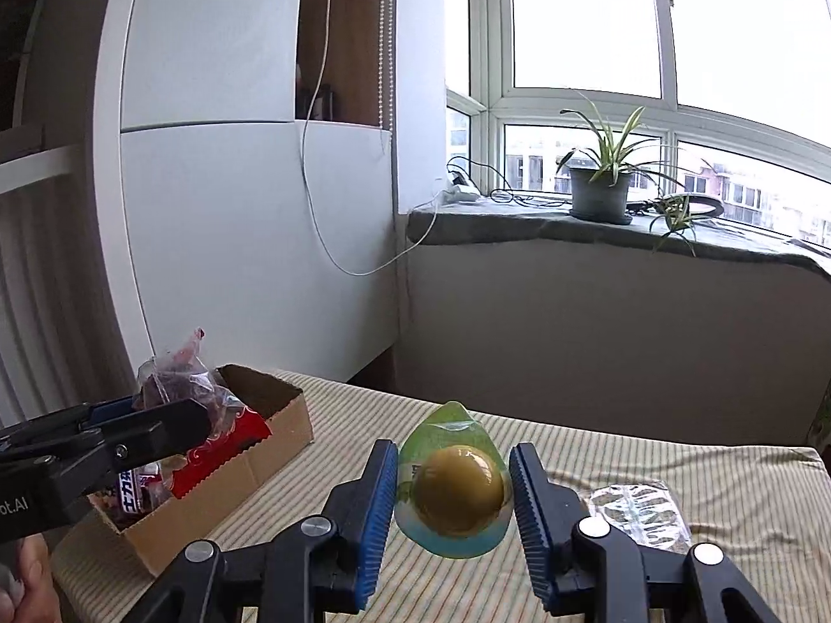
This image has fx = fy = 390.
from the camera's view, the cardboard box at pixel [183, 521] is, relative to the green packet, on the left.
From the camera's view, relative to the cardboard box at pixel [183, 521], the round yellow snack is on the right.
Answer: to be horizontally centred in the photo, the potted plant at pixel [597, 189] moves left.
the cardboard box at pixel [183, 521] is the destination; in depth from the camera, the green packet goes farther
